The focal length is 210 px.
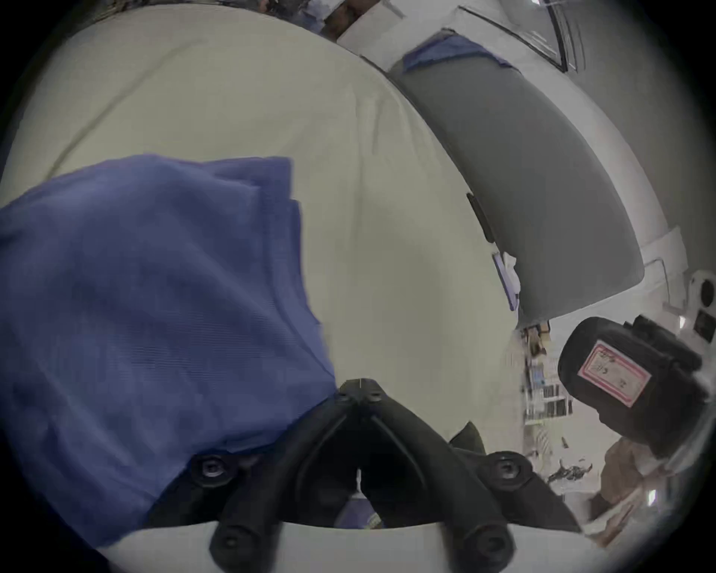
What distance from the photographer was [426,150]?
17.70 inches

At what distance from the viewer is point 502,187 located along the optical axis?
544 millimetres

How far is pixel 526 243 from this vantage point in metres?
0.515

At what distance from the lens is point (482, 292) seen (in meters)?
0.357

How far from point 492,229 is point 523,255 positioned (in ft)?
0.427

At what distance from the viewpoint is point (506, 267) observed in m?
0.532

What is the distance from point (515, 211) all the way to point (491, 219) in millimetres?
87

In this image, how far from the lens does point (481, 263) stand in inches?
15.93

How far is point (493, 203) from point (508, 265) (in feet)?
0.703

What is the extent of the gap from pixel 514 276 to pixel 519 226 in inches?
6.30

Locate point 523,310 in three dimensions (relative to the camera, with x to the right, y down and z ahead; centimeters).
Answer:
(52.5, 7.3, 54.5)

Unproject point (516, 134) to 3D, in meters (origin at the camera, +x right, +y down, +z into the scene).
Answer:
(0.532, -0.514, 0.459)

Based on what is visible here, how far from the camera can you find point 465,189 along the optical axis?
0.581 meters

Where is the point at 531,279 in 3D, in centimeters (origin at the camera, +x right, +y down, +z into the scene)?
(53.4, -2.4, 51.5)

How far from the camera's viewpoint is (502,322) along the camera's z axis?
0.401m

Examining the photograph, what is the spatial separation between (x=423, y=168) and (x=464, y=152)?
1.471 feet

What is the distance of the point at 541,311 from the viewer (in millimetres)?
493
